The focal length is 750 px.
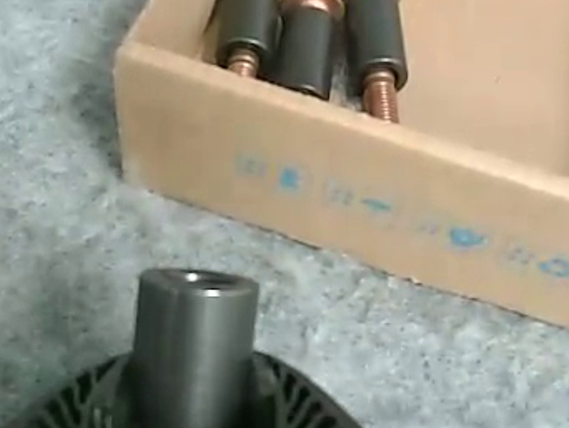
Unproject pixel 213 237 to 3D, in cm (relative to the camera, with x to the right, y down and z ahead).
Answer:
(-1.9, 0.6, 20.2)

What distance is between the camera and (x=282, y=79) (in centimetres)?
22.0

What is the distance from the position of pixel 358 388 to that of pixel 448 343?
2.8 centimetres

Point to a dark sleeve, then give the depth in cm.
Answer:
(195, 348), 11.3 cm

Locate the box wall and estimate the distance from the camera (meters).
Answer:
[408,205], 0.179 meters

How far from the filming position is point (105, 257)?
19.4 centimetres

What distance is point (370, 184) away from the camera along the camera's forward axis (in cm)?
17.6

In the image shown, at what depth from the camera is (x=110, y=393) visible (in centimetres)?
11.0

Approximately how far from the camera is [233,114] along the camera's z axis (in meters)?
0.170

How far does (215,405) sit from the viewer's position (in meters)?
0.115

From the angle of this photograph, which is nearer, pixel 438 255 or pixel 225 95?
pixel 225 95

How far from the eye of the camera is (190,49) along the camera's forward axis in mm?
232

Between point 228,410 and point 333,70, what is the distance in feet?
0.445

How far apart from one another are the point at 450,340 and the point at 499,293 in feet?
0.058

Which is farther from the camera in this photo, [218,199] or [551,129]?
[551,129]

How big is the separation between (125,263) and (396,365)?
7.4 centimetres

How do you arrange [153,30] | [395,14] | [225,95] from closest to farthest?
1. [225,95]
2. [153,30]
3. [395,14]

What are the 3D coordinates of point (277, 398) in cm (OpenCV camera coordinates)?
(-0.1, 2.8, 11.5)

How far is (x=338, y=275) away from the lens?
201 mm
